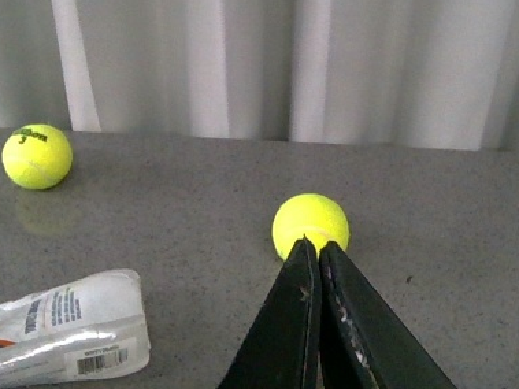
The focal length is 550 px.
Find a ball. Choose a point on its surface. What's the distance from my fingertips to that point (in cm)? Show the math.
Where the fingertips would meet: at (302, 255), depth: about 10.0 cm
Ball: at (37, 154), depth: about 55.2 cm
Forward = object depth - fingertip depth = 55.2 - 10.0 = 45.2 cm
Right of the fingertips: about -23.3 cm
Down from the fingertips: about -0.1 cm
Total distance = sqrt(forward^2 + right^2 + down^2) = sqrt(45.2^2 + (-23.3)^2 + (-0.1)^2) = 50.9 cm
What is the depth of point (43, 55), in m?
0.682
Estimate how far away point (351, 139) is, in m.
0.700
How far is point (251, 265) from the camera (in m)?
0.496
